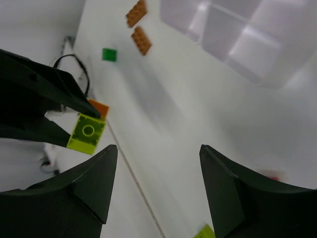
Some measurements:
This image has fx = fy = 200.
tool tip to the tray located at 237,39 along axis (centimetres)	18.6
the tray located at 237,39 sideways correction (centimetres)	right: 11.3
